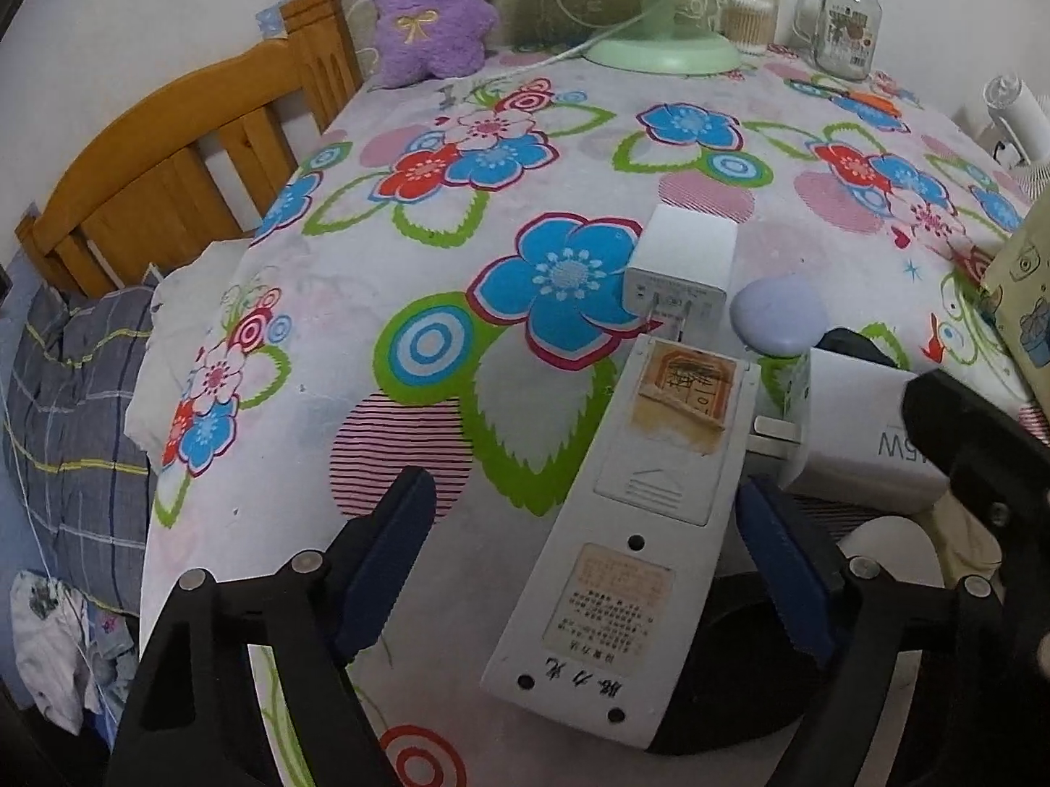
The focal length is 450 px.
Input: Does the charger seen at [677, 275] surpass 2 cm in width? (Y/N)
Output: Y
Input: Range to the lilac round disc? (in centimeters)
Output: 16.7 cm
